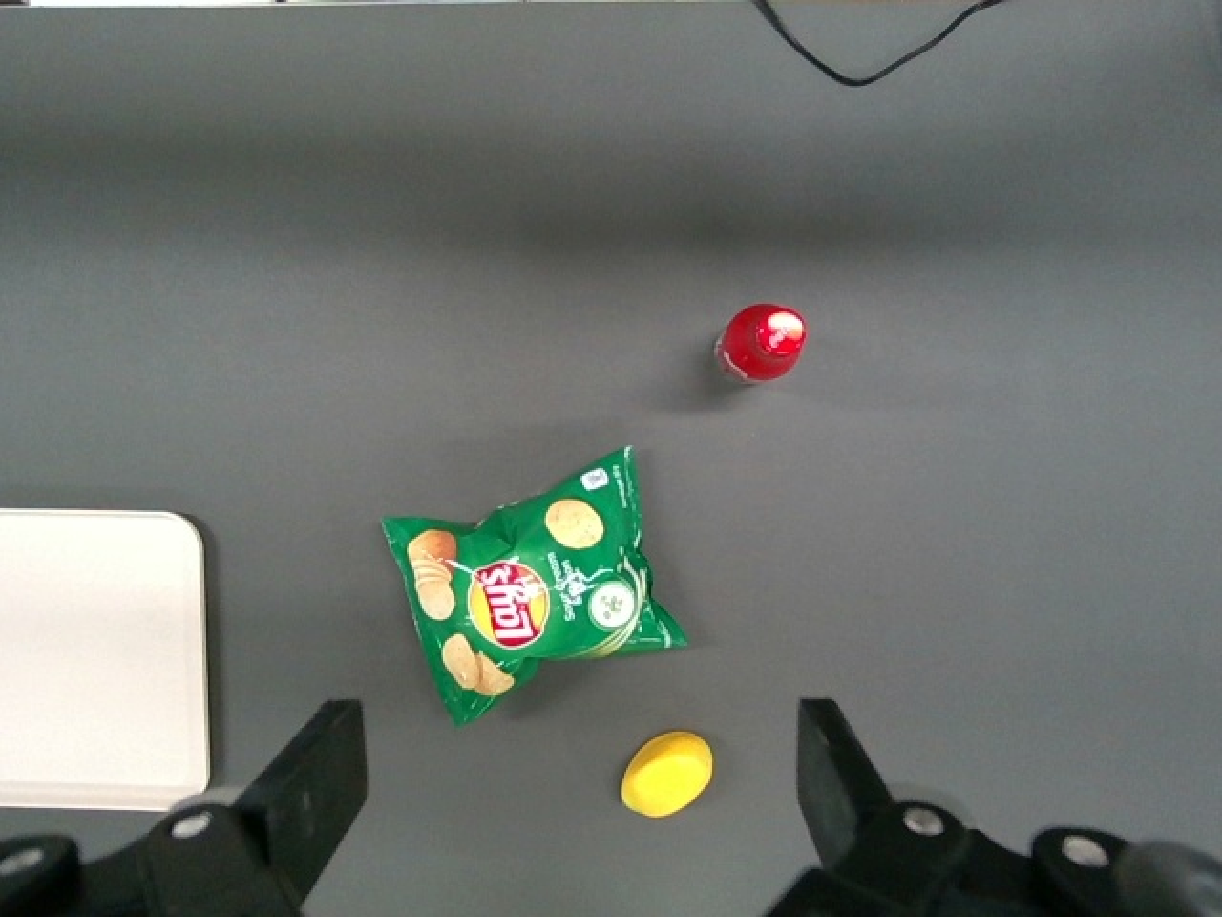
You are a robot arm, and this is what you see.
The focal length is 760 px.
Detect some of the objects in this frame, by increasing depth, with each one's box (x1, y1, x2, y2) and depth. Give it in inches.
- red bottle: [714, 304, 808, 384]; 18.7 in
- green chip bag: [384, 447, 687, 724]; 20.9 in
- yellow lemon: [621, 732, 712, 818]; 23.1 in

